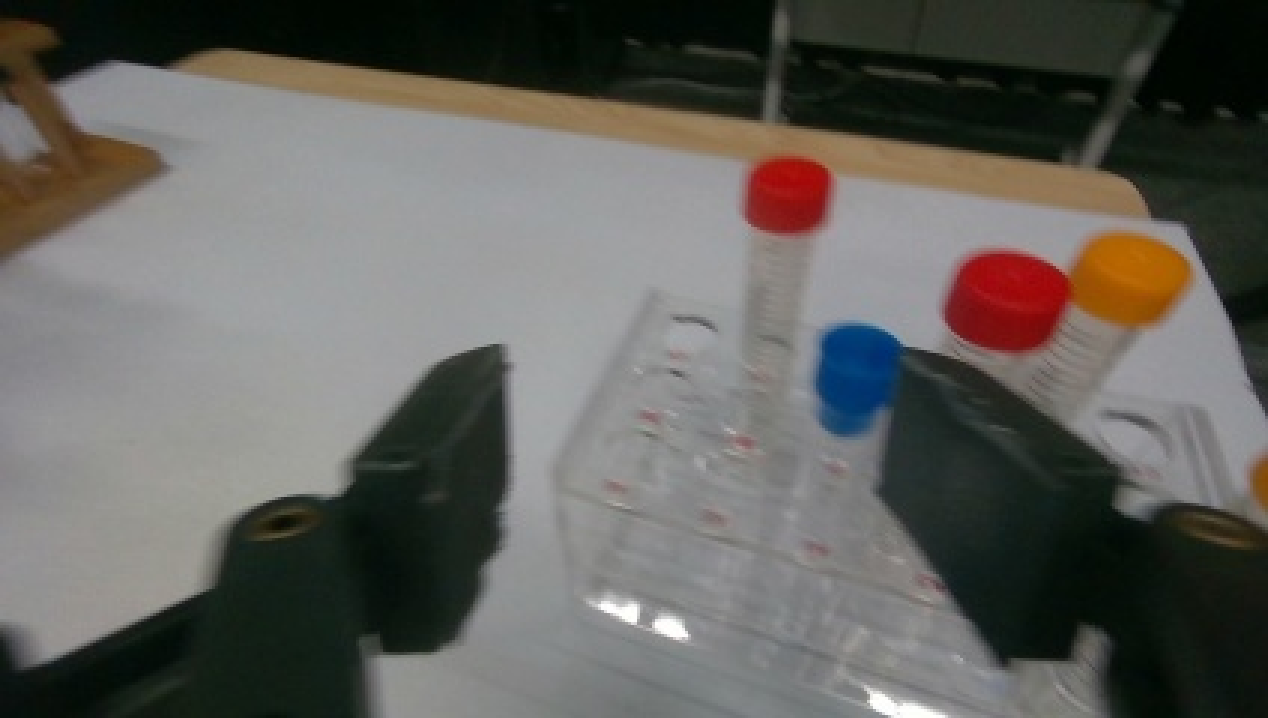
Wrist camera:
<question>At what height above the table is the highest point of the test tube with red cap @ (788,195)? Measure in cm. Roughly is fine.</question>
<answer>Its top is 13 cm up.</answer>
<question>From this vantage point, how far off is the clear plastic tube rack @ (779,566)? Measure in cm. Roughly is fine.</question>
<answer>Roughly 18 cm from the viewpoint.</answer>
